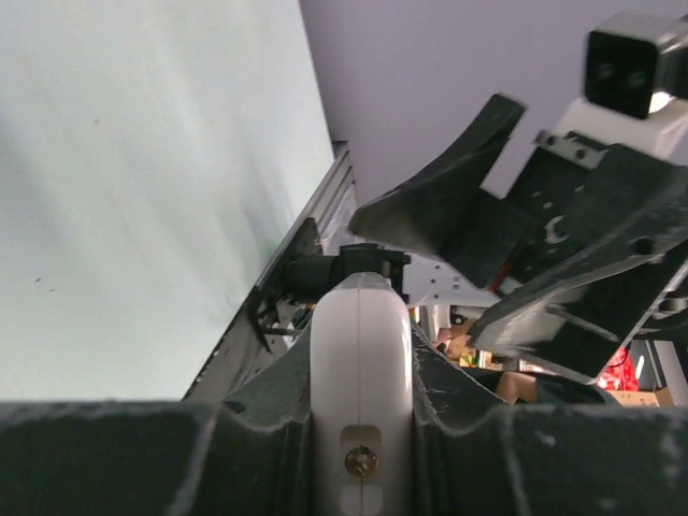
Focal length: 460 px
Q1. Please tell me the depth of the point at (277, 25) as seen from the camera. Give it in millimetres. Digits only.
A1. 574

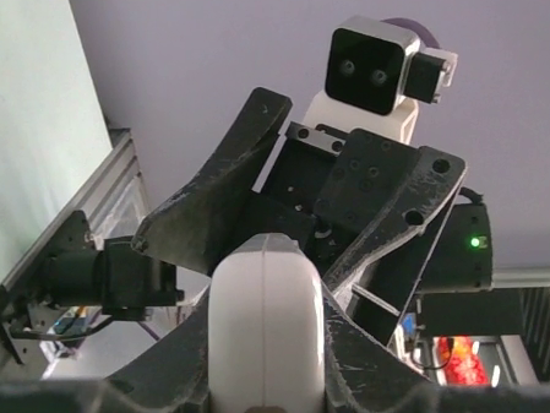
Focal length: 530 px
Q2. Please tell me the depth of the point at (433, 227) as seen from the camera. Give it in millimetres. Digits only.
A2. 247

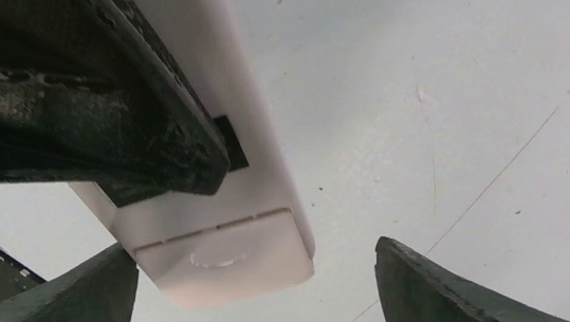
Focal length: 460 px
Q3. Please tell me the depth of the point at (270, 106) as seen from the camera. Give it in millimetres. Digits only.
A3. 259

